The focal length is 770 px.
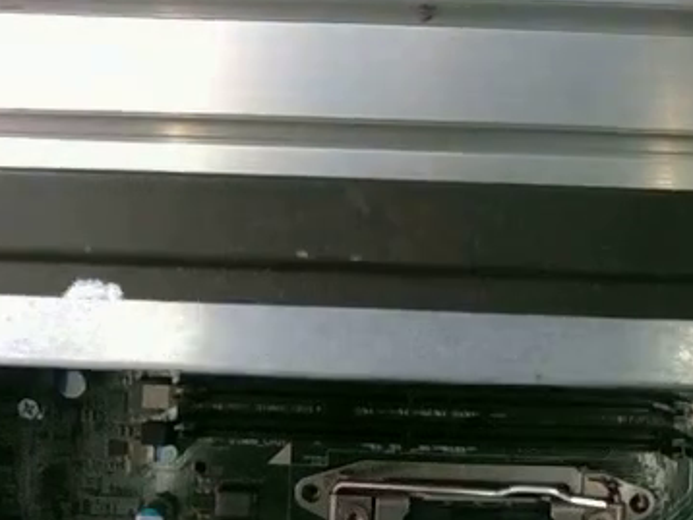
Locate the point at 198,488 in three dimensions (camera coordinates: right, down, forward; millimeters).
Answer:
(-42, 66, 220)

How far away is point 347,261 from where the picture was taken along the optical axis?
7.0 cm

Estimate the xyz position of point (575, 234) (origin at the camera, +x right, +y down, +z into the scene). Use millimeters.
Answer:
(21, -2, 69)

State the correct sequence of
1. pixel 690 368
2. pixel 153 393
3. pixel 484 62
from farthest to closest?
pixel 484 62, pixel 153 393, pixel 690 368

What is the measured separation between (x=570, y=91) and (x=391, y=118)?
0.191 ft

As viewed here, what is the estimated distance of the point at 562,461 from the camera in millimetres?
217

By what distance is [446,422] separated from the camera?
0.713 feet

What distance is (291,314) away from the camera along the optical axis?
7.1cm

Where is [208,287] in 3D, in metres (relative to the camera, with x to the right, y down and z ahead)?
(-0.013, 0.003, 0.071)

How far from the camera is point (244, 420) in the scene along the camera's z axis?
0.220 metres

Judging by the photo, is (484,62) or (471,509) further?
(484,62)

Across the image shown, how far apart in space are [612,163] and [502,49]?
51mm

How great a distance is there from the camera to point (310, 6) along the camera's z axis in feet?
0.821

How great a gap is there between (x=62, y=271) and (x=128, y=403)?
15.9 cm

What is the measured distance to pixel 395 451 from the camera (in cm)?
21.8

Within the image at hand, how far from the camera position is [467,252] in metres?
0.069

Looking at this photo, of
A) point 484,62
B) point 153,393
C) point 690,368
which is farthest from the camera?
point 484,62

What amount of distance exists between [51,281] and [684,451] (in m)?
0.197

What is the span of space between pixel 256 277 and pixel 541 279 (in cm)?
2.6

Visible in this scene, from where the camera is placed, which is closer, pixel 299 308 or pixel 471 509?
pixel 299 308

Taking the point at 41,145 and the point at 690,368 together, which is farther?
the point at 41,145

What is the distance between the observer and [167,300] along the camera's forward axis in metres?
0.071
